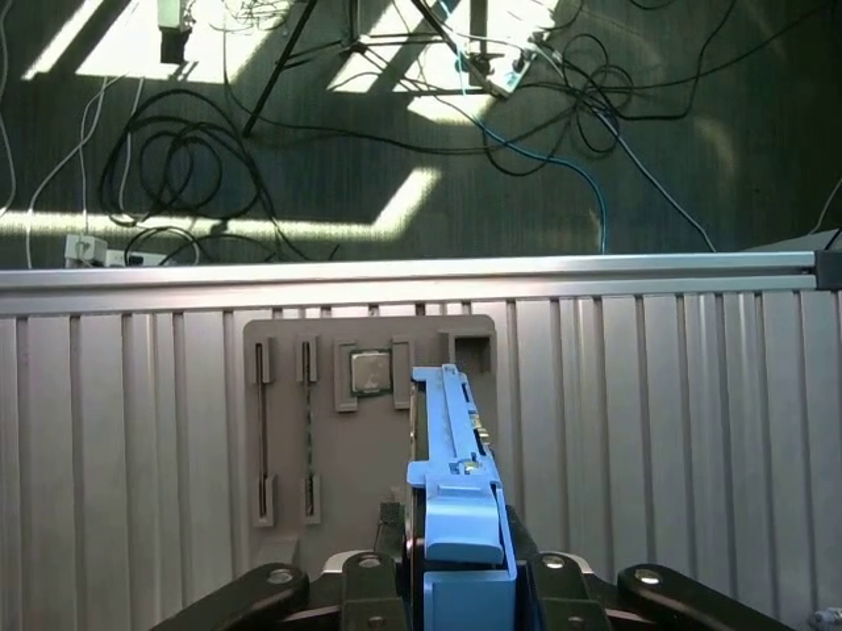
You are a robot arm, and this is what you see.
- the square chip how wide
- 3.1 cm
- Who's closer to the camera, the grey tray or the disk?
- the disk
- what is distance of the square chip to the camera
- 42.3 cm
